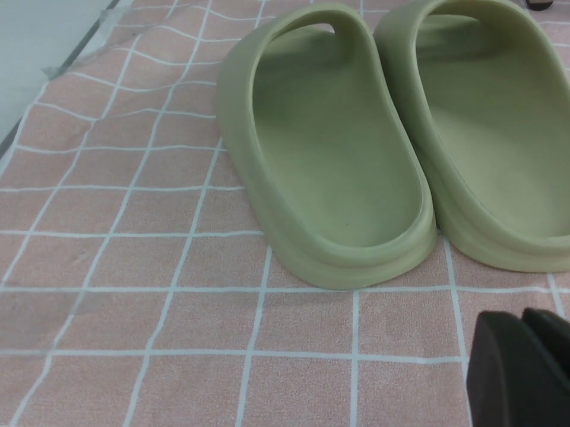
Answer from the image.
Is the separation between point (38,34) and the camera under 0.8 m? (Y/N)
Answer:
Y
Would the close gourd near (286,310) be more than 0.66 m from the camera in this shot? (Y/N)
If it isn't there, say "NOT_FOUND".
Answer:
NOT_FOUND
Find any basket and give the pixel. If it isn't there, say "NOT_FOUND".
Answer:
NOT_FOUND
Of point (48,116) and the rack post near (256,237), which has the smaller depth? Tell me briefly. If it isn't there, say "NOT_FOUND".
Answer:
NOT_FOUND
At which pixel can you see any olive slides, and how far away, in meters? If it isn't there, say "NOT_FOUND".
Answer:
(417,137), 0.302 m
